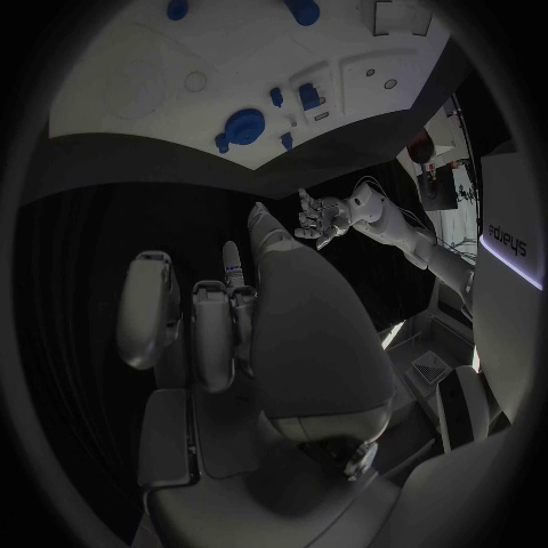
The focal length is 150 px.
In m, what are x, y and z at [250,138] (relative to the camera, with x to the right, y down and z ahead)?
(-0.031, -0.167, 0.200)

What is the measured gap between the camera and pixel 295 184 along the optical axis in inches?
23.97

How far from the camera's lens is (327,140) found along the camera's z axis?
298mm

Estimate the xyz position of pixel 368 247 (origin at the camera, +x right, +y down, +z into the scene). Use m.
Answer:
(0.723, -0.157, 0.998)

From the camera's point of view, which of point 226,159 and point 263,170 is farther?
point 263,170

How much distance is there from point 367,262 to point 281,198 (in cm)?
74.1

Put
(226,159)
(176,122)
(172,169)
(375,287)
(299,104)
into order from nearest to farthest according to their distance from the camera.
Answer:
(176,122), (299,104), (172,169), (226,159), (375,287)

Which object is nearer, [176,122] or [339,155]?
[176,122]

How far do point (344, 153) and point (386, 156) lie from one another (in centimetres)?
24.4

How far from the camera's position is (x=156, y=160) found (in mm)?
177

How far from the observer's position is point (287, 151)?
1.035 ft

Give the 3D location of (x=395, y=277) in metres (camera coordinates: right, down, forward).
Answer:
(1.052, 0.030, 1.041)

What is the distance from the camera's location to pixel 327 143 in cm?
31.0

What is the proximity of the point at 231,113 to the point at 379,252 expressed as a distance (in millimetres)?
1220

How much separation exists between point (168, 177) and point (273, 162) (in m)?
0.253

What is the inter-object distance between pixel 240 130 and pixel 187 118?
7.6 cm

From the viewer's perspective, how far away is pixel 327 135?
0.273m

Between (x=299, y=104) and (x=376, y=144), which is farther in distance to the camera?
(x=376, y=144)

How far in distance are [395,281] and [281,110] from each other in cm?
138.1

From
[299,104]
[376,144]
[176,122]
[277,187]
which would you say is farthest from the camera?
[277,187]

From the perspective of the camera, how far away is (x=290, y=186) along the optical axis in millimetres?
628

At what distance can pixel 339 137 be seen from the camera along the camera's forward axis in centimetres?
28.8

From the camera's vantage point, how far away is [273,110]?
0.570ft
